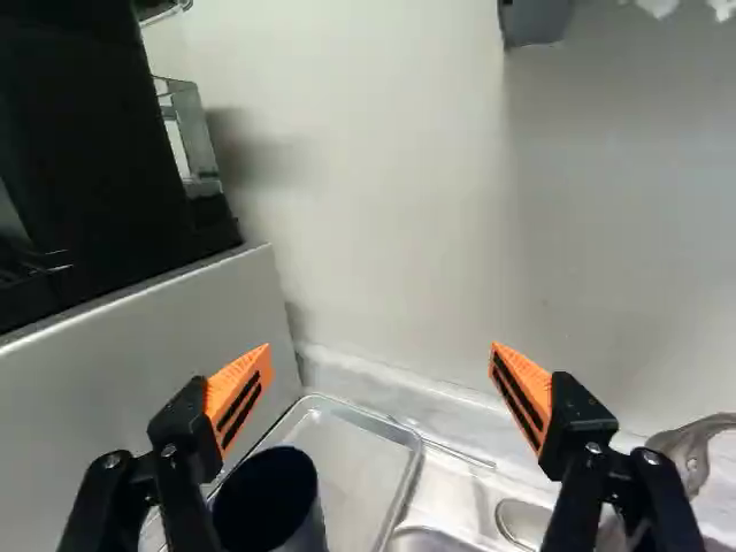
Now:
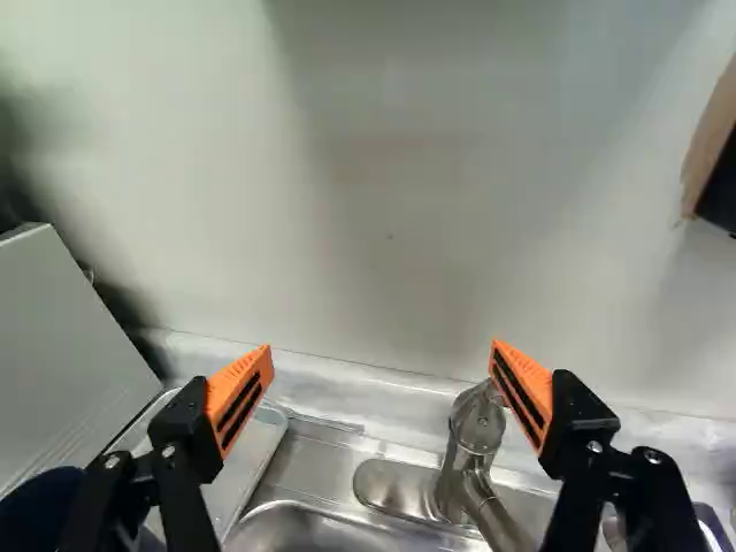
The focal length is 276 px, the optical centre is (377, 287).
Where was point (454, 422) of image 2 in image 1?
hidden
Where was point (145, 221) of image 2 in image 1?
[329, 248]
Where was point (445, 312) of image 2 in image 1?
[614, 353]
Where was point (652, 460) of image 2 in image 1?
on the gripper
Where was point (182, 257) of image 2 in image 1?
[351, 280]
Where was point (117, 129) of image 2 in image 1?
[335, 176]
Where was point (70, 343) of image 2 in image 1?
[262, 343]
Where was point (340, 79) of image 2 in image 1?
[559, 146]
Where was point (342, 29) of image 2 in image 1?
[572, 109]
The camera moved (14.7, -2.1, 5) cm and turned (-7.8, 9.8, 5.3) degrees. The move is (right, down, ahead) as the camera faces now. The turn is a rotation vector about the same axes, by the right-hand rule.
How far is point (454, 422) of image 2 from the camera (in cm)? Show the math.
In image 1: hidden, so can't triangulate
Depth by eye ≈ 25.2 cm
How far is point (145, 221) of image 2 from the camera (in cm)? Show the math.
In image 1: (329, 248)
Lens distortion: small
Without the rotation = (329, 248) rotated by (7.8, -9.8, -5.3) degrees = (271, 213)
Disparity in x = 271 − 145 = 126 px
Pixels from centre = 271 − 377 = -106 px
Depth = (focal length × move right − pixels from centre × move ahead) / disparity = (276 × 14.7 − (-106) × 5) / 126 = (4057.2 − (-530)) / 126 = 4587.2 / 126 = 36.4 cm
